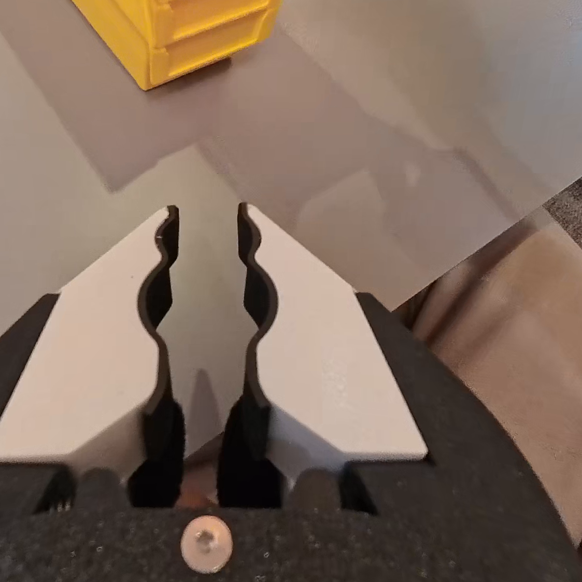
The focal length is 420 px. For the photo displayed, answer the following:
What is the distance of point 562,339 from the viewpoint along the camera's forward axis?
343mm

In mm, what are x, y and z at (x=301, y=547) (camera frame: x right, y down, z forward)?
(0, 30, 54)

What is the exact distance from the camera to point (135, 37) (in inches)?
8.28

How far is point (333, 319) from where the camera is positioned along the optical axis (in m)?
0.09

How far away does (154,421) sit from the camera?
0.226 ft

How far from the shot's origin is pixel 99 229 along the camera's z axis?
0.22m

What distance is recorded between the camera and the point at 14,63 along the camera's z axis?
22.8cm

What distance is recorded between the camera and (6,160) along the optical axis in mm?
207

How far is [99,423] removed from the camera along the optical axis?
0.07 meters

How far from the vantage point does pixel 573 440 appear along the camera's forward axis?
1.015 feet
